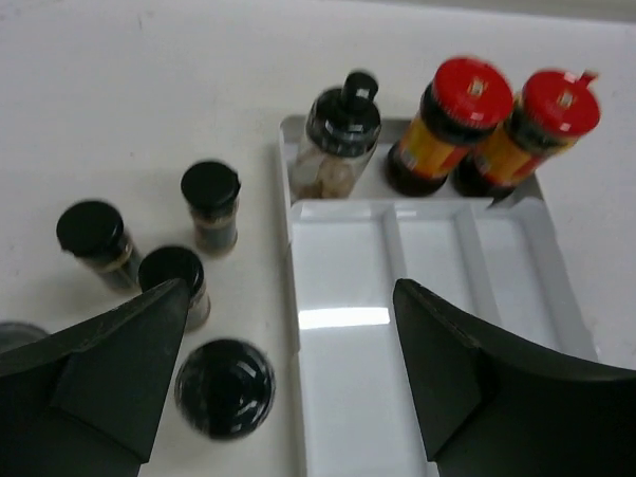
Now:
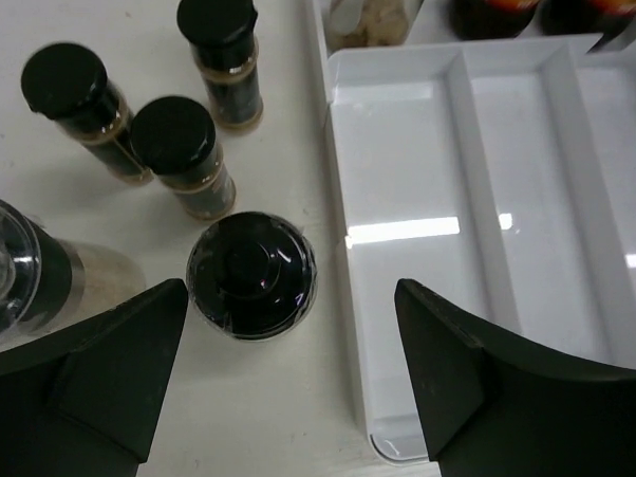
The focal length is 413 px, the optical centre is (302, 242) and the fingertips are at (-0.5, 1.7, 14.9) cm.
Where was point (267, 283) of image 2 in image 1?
[238, 398]
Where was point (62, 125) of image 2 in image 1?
[83, 259]
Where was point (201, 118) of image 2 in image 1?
[194, 264]
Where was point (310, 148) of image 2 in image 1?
[273, 271]
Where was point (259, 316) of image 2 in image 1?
[230, 424]
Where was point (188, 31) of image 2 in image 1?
[188, 195]
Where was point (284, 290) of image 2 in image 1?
[250, 403]
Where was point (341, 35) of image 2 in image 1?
[302, 185]
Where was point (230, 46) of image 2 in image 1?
[219, 206]
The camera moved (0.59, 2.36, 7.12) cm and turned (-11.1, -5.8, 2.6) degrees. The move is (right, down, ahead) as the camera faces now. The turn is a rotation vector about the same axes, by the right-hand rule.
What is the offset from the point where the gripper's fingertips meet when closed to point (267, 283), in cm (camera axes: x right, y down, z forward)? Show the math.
Same point in image 1: (238, 398)
Lens distortion: small
Corrected for the turn = (238, 398) rotated by (11.1, 5.8, -2.6) degrees = (288, 312)
Shift in y = 312 - 283 = 29 px
Pixels from centre = 312 - 242 = 70 px
Depth = (focal length × move down - pixels from centre × move ahead) / shift = (413 × 2.36 - 70 × 7.12) / 29 = (974.68 - 498.4) / 29 = 476.28 / 29 = 16.4 cm
Right of the camera = (x - centre x) × depth / focal length = (267 - 302) × 16.4 / 413 = -1.4 cm
Down from the camera = (y - centre y) × depth / focal length = (283 - 242) × 16.4 / 413 = 1.6 cm
Offset = (right, down, depth) - fingertips = (-1.4, 1.6, 16.4) - (-0.5, 1.7, 14.9) = (-0.9, -0.1, 1.5) cm
Would the fingertips close on that exact spot? maybe
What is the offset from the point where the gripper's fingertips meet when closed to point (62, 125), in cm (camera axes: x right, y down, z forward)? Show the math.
Same point in image 1: (83, 259)
Lens distortion: small
Corrected for the turn = (83, 259) rotated by (11.1, 5.8, -2.6) degrees = (132, 188)
Shift in x = 132 - 62 = 70 px
Pixels from centre = 132 - 302 = -170 px
Depth = (focal length × move right - pixels from centre × move ahead) / shift = (413 × 0.59 - (-170) × 7.12) / 70 = (243.67 - (-1210.4)) / 70 = 1454.07 / 70 = 20.8 cm
Right of the camera ≈ -12.3 cm
Down from the camera ≈ -6.0 cm
Offset = (right, down, depth) - fingertips = (-12.3, -6.0, 20.8) - (-0.5, 1.7, 14.9) = (-11.8, -7.7, 5.9) cm
Would the fingertips close on that exact spot? no
